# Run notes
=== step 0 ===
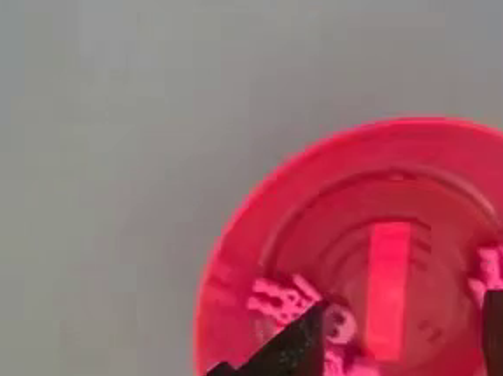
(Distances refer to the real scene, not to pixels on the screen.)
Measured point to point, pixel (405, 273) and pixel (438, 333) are 2.5 cm apart.
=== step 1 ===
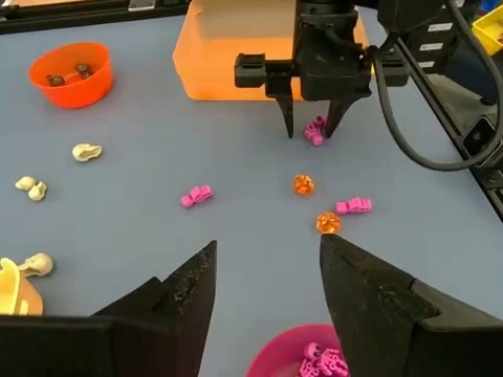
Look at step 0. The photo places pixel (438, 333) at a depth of 18.5 cm.
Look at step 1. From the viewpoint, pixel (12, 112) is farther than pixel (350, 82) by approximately 17.3 cm.
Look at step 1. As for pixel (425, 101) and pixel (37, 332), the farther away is pixel (425, 101).
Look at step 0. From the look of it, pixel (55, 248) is 19.4 cm from the camera.
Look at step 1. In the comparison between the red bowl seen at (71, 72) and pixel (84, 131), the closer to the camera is pixel (84, 131).
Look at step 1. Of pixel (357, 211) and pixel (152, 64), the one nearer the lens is pixel (357, 211).
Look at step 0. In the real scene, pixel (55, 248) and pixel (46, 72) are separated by 5.6 cm, point to point.
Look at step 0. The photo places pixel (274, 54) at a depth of 18.4 cm.
